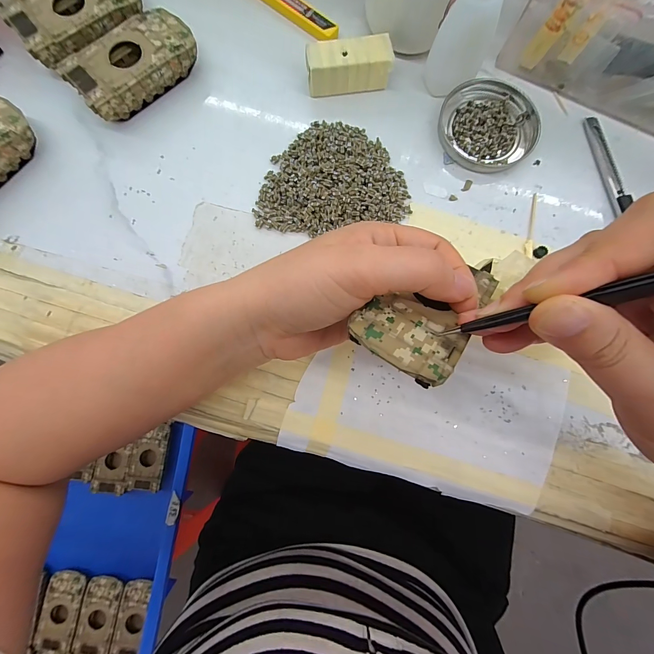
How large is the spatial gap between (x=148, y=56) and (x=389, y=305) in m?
0.27

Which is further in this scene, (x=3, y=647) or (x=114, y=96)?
(x=114, y=96)

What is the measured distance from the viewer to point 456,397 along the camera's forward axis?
22.7 cm

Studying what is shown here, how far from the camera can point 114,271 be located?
23.7 cm

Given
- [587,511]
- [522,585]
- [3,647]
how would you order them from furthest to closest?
[522,585] > [587,511] > [3,647]

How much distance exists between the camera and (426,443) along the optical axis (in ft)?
0.72

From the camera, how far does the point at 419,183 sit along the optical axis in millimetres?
253

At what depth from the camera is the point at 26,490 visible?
18.0 cm

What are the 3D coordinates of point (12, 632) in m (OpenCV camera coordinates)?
(-0.149, 0.145, 0.148)

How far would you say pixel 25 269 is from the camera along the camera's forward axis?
0.759ft

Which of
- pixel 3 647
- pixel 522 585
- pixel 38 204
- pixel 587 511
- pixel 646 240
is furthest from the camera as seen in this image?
pixel 522 585

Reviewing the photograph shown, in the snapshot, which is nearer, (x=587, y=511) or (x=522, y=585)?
(x=587, y=511)

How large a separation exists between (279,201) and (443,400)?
19.3cm

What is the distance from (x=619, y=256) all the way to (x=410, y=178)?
18.7cm

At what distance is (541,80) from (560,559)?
121.4 centimetres

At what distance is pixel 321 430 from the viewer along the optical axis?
0.717 ft

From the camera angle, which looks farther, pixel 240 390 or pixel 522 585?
pixel 522 585

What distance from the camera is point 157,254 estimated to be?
0.24m

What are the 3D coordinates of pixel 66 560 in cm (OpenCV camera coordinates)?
(-37.8, 33.9, 45.3)

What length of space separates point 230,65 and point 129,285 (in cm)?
20.4

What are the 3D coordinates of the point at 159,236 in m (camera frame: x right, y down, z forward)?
(-0.129, -0.070, 0.240)

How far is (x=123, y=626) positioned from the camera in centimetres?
43.4

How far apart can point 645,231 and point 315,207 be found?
0.614ft
